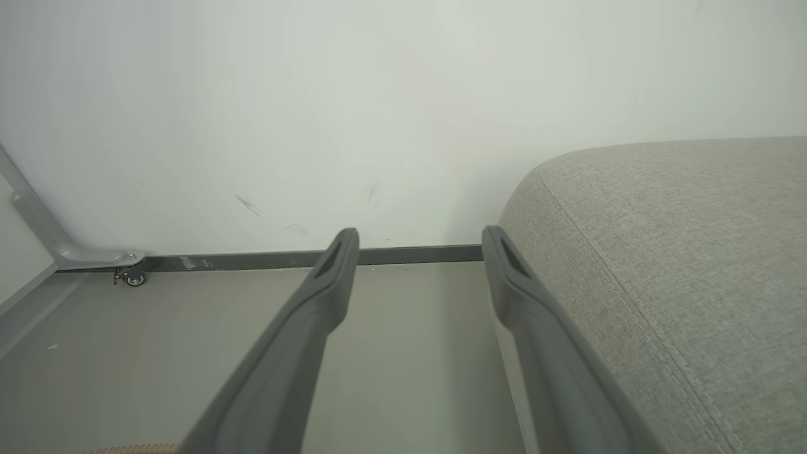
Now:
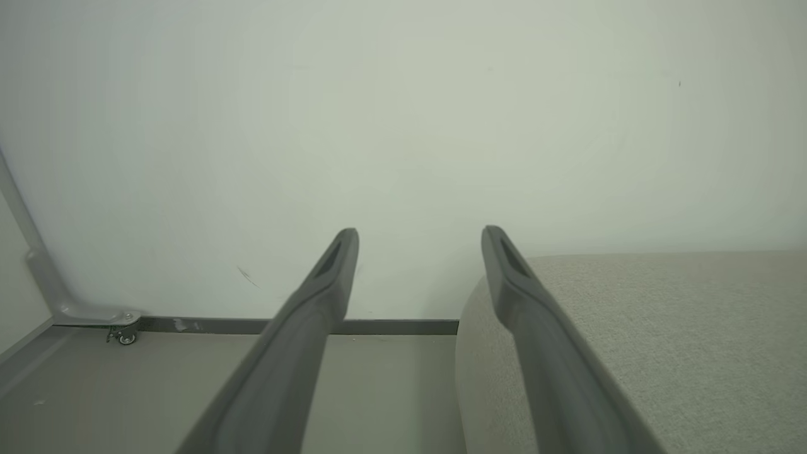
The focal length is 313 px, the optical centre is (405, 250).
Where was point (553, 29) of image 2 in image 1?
out of view
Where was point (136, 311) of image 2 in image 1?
[139, 251]
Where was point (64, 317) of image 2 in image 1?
[66, 261]
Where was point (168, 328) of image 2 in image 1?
[176, 267]
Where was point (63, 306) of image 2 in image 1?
[62, 250]
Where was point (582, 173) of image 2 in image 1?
[655, 38]
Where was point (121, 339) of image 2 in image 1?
[129, 280]
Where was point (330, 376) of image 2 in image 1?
[349, 308]
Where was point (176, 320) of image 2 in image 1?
[184, 258]
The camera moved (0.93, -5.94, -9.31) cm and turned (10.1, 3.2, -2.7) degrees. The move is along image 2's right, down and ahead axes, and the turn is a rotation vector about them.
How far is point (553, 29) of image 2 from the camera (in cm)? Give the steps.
Match in image 1: out of view, so can't triangulate
Depth ≈ 48.8 cm
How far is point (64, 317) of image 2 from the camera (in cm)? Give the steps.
Match in image 1: (66, 261)
Lens distortion: too large to triangulate
Depth ≈ 72.9 cm
